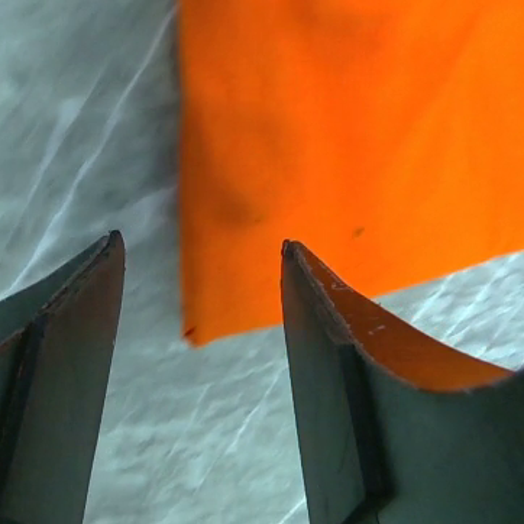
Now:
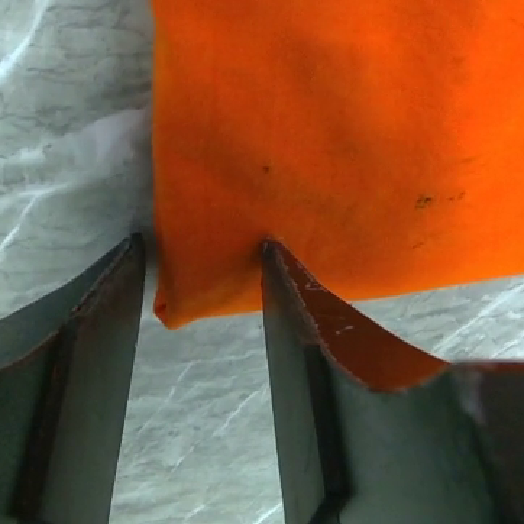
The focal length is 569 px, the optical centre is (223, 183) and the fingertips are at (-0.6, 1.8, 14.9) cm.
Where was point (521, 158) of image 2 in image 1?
[415, 196]
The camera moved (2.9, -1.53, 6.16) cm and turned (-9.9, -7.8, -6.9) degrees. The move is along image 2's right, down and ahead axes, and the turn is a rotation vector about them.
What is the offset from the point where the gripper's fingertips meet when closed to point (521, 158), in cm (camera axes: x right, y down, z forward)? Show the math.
Same point in image 1: (415, 196)
Lens distortion: small
Without the rotation = (415, 196) rotated by (9.9, 7.8, 6.9) degrees = (511, 125)
Shift in y = 125 − 158 = -33 px
Pixels from centre = 125 − 183 = -58 px
Depth = (focal length × move down − pixels from centre × move ahead) / shift = (569 × (-1.53) − (-58) × 6.16) / (-33) = (-870.57 − (-357.28)) / (-33) = -513.29 / (-33) = 15.6 cm
Right of the camera = (x − centre x) × depth / focal length = (521 − 223) × 15.6 / 569 = 8.2 cm
Down from the camera = (y − centre y) × depth / focal length = (158 − 183) × 15.6 / 569 = -0.7 cm
From the fingertips = (right, down, depth) − fingertips = (8.2, -0.7, 15.6) − (-0.6, 1.8, 14.9) = (8.8, -2.5, 0.7) cm
Between the fingers? no
